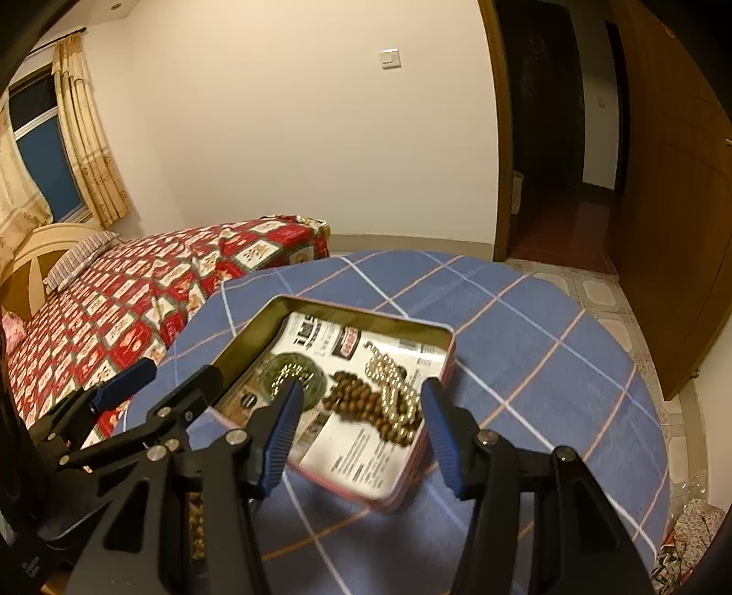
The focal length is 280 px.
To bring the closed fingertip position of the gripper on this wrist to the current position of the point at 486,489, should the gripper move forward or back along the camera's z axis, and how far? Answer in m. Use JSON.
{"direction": "back", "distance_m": 0.073}

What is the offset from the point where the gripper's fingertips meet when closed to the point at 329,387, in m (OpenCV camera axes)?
(-0.027, 0.033, 0.122)

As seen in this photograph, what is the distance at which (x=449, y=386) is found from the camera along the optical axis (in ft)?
0.751

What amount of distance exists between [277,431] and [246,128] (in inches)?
67.91

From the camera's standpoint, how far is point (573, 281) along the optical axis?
1128mm

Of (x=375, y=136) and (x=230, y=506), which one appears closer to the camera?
(x=230, y=506)

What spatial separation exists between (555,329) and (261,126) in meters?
1.627

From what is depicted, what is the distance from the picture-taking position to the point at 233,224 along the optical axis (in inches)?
28.36

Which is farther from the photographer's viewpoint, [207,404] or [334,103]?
[334,103]

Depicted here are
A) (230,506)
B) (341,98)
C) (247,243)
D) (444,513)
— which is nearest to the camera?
(230,506)

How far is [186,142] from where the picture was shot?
1.413 m

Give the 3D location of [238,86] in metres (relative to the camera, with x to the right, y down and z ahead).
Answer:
(-0.667, -1.266, 1.075)

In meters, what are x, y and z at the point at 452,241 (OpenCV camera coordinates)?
(0.499, -0.371, 1.379)

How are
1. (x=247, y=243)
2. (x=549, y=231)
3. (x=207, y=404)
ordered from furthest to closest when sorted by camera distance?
(x=549, y=231)
(x=247, y=243)
(x=207, y=404)

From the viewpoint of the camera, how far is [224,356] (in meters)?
0.251

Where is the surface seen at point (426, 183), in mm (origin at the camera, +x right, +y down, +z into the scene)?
(329, -621, 1216)

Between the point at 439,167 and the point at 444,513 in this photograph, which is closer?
the point at 444,513

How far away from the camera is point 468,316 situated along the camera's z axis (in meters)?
0.280

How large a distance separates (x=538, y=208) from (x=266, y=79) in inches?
83.25

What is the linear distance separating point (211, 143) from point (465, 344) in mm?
1901

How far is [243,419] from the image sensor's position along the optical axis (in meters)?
0.238

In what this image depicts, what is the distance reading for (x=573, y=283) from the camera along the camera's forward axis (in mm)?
1116

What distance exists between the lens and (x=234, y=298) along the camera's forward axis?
376 mm

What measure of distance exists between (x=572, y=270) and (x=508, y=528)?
1.645m

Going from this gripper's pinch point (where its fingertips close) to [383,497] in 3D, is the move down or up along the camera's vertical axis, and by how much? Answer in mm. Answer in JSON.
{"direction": "down", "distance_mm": 66}

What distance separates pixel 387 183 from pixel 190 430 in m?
1.336

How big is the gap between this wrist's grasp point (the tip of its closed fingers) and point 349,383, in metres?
0.095
